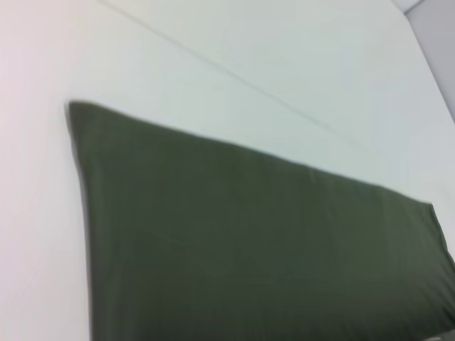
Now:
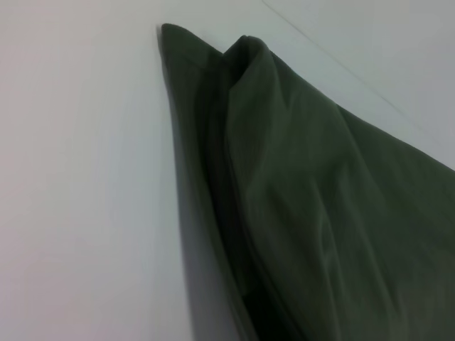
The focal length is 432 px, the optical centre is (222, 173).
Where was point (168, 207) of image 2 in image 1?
[80, 279]
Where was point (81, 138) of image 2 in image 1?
out of view
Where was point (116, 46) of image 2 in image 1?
[17, 123]
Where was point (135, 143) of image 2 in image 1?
[42, 220]
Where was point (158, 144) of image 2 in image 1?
[67, 216]
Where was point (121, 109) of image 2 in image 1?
[25, 188]
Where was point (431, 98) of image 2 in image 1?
[358, 105]
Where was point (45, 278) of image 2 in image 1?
out of view
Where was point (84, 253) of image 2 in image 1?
out of view
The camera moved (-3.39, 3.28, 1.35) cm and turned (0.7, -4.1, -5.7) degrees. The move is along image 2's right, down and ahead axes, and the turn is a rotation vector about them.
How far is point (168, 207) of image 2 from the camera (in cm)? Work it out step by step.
Match in image 1: (80, 279)
Lens distortion: small
Without the rotation = (80, 279) rotated by (-0.7, 4.1, 5.7) degrees = (103, 269)
Shift in x = 103 - 168 = -65 px
Pixels from centre = 103 - 222 = -119 px
Depth = (focal length * move right - pixels from centre * move ahead) / shift = (432 * (-3.39) - (-119) * 1.35) / (-65) = (-1464.48 - (-160.65)) / (-65) = -1303.83 / (-65) = 20.1 cm
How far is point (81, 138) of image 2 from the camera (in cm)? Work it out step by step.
Match in image 1: out of view, so can't triangulate
Estimated depth: about 19.1 cm
